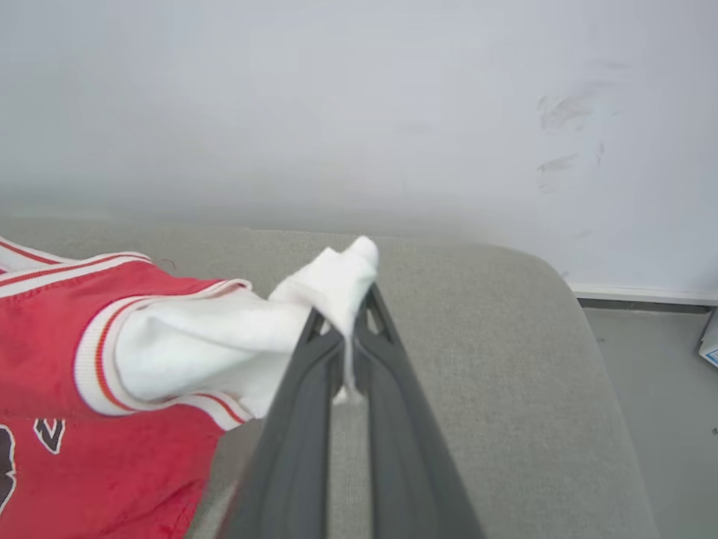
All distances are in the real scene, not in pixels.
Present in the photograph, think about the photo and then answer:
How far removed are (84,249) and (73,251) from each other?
1.1 centimetres

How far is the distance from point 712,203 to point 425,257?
21.01 inches

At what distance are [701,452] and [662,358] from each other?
0.697 feet

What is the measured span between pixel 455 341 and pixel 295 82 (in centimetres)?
36.0

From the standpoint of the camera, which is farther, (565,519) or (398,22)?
(398,22)

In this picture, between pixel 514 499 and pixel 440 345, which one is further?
pixel 440 345

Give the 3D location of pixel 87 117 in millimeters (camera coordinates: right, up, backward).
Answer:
(-372, 209, -471)

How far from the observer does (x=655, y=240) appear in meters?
0.669

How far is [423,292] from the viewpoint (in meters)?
0.410

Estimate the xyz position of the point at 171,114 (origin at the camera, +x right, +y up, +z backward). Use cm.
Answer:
(-25.3, 20.9, -47.4)

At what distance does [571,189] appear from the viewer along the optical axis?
0.577 meters

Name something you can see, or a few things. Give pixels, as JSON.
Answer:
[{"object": "cuff", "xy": [330, 285]}]

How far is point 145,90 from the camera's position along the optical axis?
1.463ft

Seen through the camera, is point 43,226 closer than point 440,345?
No

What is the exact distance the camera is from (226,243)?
1.415 ft

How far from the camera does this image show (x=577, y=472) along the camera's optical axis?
0.318 m

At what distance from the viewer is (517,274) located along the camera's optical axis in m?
0.456

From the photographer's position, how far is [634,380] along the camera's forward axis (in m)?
0.692
